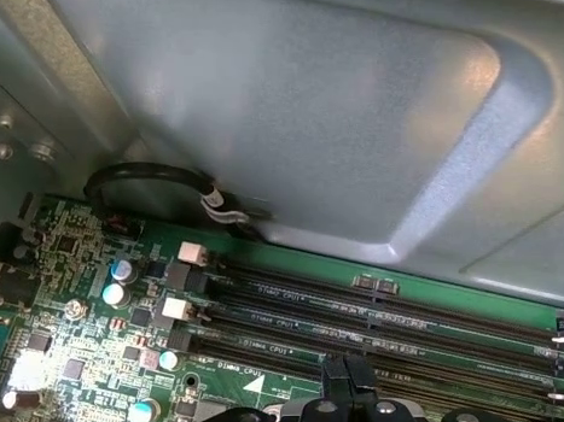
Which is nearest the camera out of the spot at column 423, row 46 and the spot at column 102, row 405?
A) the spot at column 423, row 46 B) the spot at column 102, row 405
A) the spot at column 423, row 46

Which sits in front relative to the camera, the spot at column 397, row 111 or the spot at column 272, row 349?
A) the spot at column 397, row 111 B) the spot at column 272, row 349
A) the spot at column 397, row 111

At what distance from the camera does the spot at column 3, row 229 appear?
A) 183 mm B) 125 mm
A) 183 mm

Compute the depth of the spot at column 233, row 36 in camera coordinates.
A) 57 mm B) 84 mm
B) 84 mm

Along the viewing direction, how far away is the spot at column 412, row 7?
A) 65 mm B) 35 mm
A) 65 mm

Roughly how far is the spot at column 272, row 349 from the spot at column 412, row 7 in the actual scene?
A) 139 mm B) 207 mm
A) 139 mm

